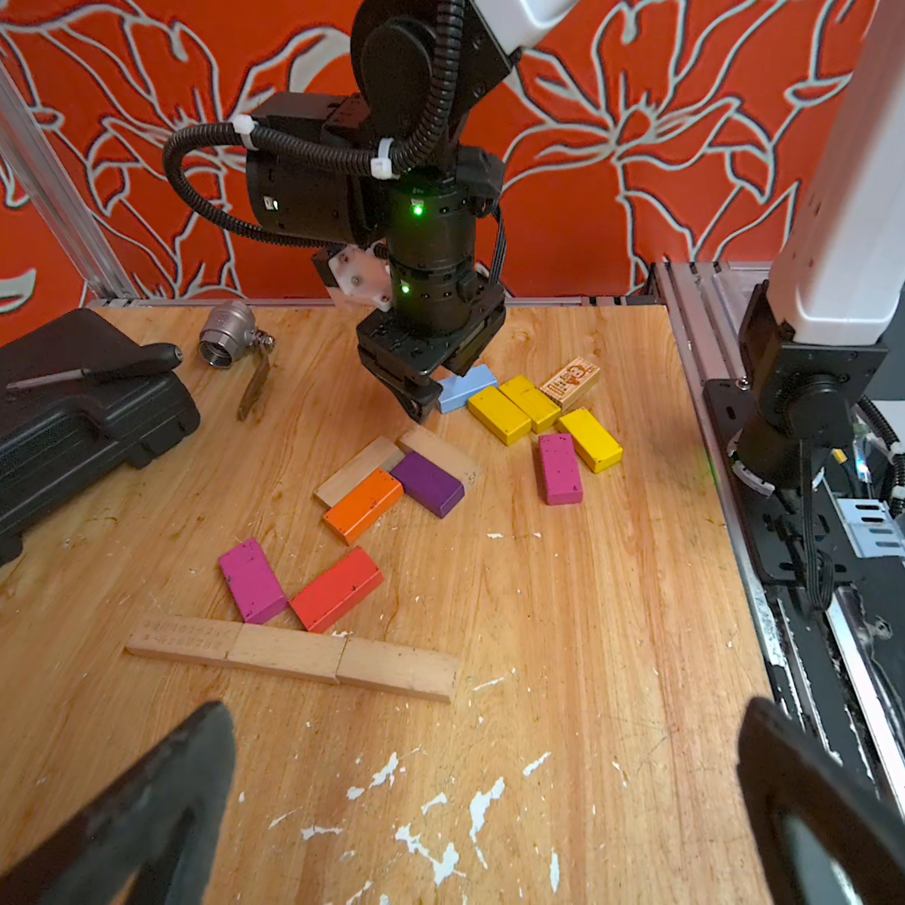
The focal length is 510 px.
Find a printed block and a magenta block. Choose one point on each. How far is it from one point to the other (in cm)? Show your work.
Printed block: pixel (570, 381), depth ≈ 49.0 cm
Magenta block: pixel (253, 580), depth ≈ 37.3 cm
Offset across the image ≈ 29.3 cm
Depth offset = 49.0 − 37.3 = 11.7 cm
Total distance = √(offset across the image² + depth offset²) = √(29.3² + 11.7²) = 31.5 cm
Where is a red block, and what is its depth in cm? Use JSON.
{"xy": [336, 588], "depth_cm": 36.6}
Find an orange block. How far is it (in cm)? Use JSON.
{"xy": [363, 505], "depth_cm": 41.3}
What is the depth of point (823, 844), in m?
0.072
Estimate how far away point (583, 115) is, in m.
0.542
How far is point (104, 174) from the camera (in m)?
0.618
